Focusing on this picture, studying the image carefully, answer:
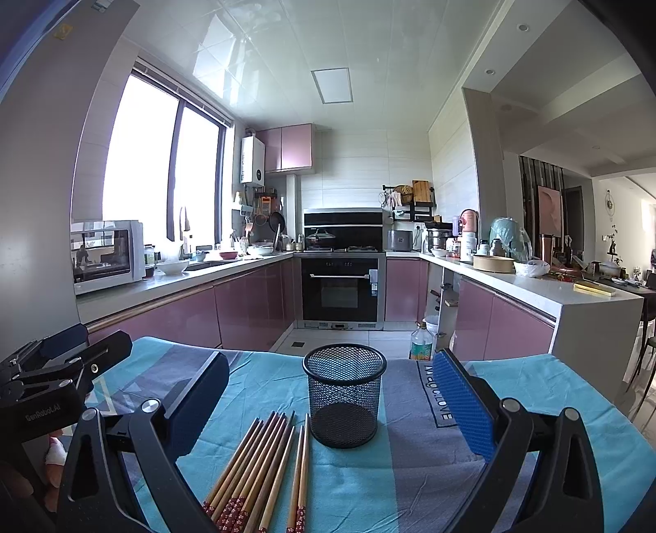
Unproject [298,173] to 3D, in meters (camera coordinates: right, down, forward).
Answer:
(-0.357, -1.266, 2.694)

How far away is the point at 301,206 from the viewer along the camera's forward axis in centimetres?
284.6

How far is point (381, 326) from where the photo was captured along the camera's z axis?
2431mm

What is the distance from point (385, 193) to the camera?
8.726 feet

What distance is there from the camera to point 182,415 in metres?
0.062

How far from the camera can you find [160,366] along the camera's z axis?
36.8 centimetres

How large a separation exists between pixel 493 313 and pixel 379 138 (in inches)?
98.48

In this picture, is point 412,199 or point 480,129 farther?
point 412,199

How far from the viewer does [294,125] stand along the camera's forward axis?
241.2 cm

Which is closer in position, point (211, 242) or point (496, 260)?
point (496, 260)

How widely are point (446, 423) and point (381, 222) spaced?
8.466 feet

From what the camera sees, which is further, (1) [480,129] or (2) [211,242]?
(2) [211,242]

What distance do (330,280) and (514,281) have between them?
1.806 meters

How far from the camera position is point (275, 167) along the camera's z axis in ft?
8.319

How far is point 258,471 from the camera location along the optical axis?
18.9 centimetres

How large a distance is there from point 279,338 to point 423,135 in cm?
274.4

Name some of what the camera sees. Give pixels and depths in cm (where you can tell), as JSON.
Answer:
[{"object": "black mesh cup", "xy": [345, 393]}, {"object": "oven", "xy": [342, 287], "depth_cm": 241.1}]

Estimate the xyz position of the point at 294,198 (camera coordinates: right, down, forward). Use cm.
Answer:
(-39.8, -97.6, 276.4)
